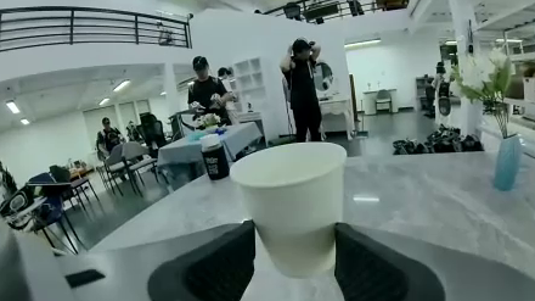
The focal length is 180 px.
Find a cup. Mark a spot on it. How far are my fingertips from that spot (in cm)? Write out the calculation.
Where the fingertips would meet: pixel (283, 221), depth ≈ 10.7 cm
Cup: pixel (291, 201), depth ≈ 8.3 cm
Forward = object depth - fingertip depth = 8.3 - 10.7 = -2.4 cm
Right of the fingertips ≈ 0.5 cm
Down from the fingertips ≈ -2.2 cm
Distance = sqrt(forward^2 + right^2 + down^2) = sqrt((-2.4)^2 + 0.5^2 + (-2.2)^2) = 3.3 cm
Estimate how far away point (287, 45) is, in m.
3.553
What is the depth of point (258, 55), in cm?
371.3
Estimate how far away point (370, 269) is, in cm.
6.3
